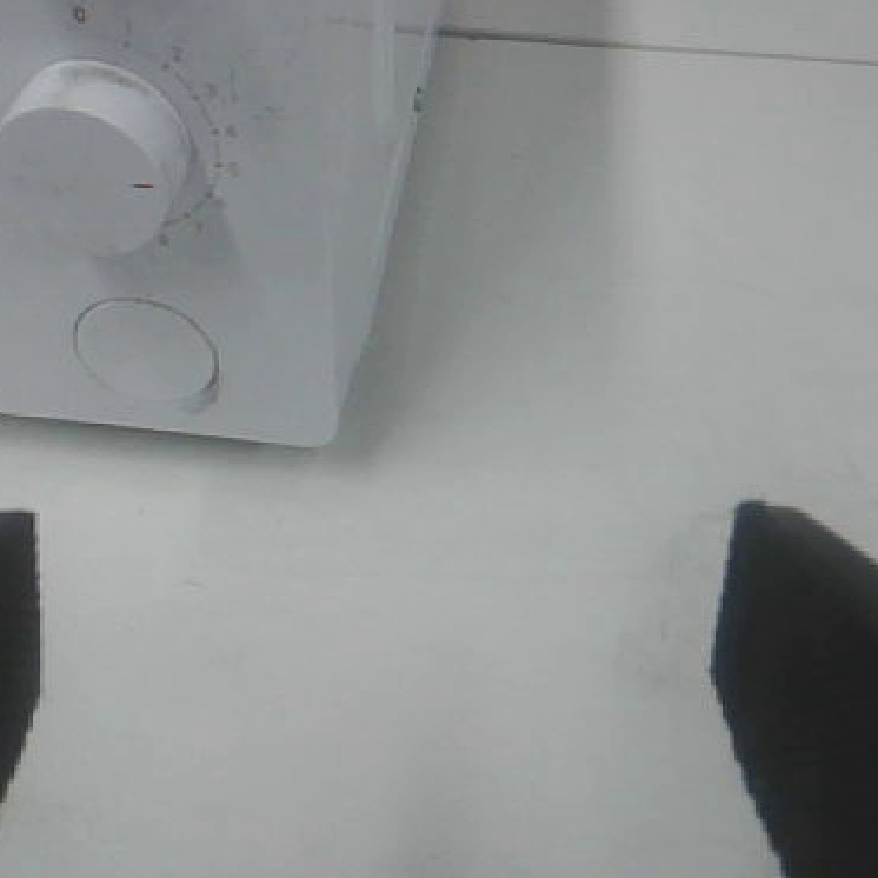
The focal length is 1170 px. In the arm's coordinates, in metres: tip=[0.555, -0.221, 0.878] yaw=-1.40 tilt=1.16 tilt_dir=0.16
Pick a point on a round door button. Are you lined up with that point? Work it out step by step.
Round door button: at (147, 354)
Where the gripper would land, going straight down: below the picture
Offset right in the picture ≈ -0.051 m
Offset up in the picture ≈ 0.130 m
Picture right, in the arm's axes = (cos(yaw), sin(yaw)) = (cos(-1.40), sin(-1.40)) = (0.170, -0.985)
Picture up, in the arm's axes = (-sin(yaw), cos(yaw)) = (0.985, 0.170)
Move = offset right × picture right + offset up × picture up = -0.051 × (0.170, -0.985) + 0.130 × (0.985, 0.170) = (0.119, 0.072) m
New position = tip + move = (0.555, -0.221) + (0.119, 0.072) = (0.674, -0.149) m
Length of the move = √(0.119² + 0.072²) = 0.139 m
Lined up (within 0.02 m)? 0.139 ≥ 0.02, so no
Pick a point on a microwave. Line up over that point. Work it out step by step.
Microwave: at (27, 67)
Where the gripper would land, going straight down: below the picture
Offset right in the picture ≈ -0.068 m
Offset up in the picture ≈ 0.137 m
Picture right, in the arm's axes = (cos(yaw), sin(yaw)) = (cos(-1.40), sin(-1.40)) = (0.170, -0.985)
Picture up, in the arm's axes = (-sin(yaw), cos(yaw)) = (0.985, 0.170)
Move = offset right × picture right + offset up × picture up = -0.068 × (0.170, -0.985) + 0.137 × (0.985, 0.170) = (0.123, 0.090) m
New position = tip + move = (0.555, -0.221) + (0.123, 0.090) = (0.678, -0.131) m
Length of the move = √(0.123² + 0.090²) = 0.152 m
Lined up before moving (within 0.02 m)? 0.152 ≥ 0.02, so no
